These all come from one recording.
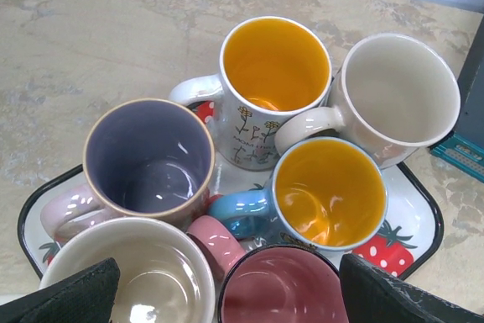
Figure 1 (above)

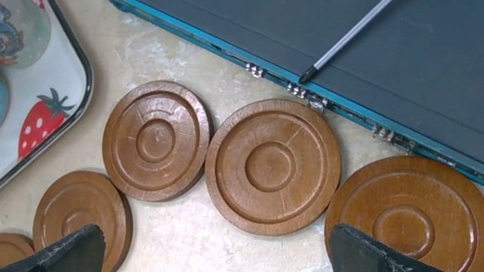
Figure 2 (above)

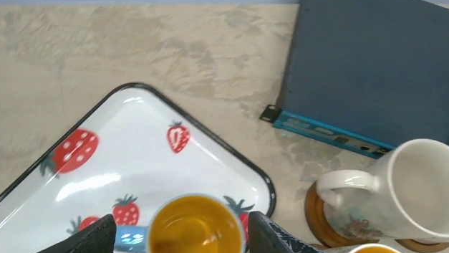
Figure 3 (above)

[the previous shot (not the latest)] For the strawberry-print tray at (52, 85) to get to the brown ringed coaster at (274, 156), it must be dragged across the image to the right.
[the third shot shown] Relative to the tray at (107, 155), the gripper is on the right.
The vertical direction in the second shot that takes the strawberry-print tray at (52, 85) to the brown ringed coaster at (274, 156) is down.
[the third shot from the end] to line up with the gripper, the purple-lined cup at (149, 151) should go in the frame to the right.
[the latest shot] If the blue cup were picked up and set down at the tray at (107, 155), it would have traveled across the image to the left.
